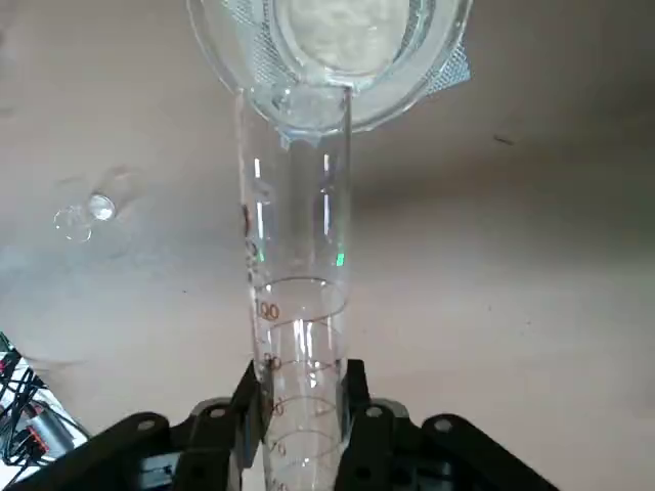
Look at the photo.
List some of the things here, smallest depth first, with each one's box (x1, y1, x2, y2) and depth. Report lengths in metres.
1. white mesh fabric: [223, 0, 471, 94], 0.225 m
2. clear glass dish: [187, 0, 472, 131], 0.231 m

